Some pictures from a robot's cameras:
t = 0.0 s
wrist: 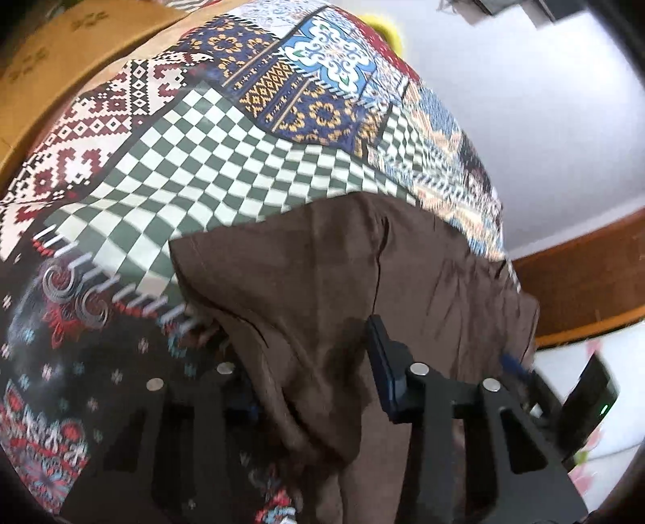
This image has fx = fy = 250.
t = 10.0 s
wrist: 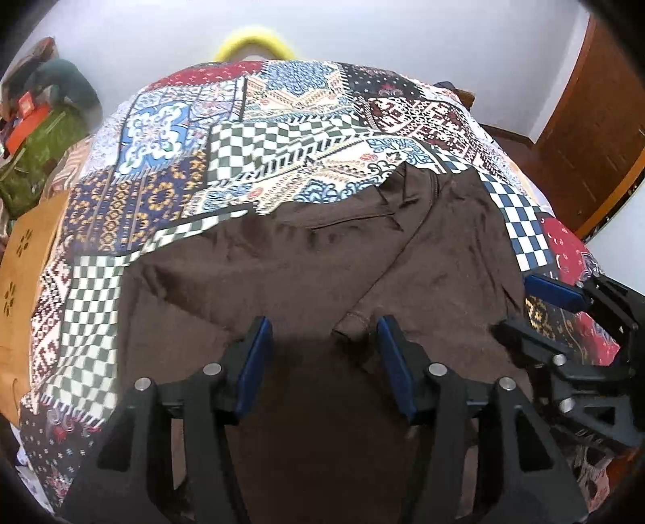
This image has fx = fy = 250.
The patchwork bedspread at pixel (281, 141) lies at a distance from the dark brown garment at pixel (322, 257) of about 190 millimetres.
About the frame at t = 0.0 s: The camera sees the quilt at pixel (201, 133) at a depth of 172 millimetres.
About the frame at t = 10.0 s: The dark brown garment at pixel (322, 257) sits 149 millimetres from the camera.
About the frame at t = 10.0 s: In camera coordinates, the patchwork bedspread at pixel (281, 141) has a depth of 268 millimetres.
